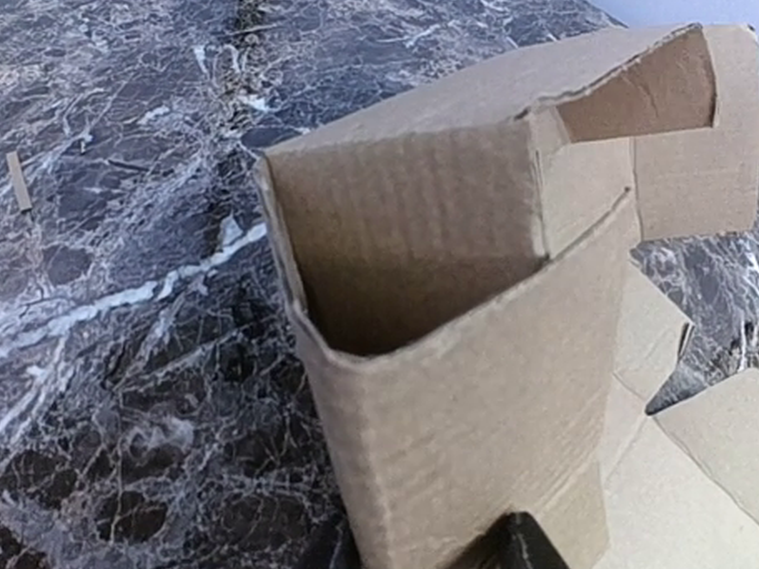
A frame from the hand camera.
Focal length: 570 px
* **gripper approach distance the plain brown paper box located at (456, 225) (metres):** 0.01
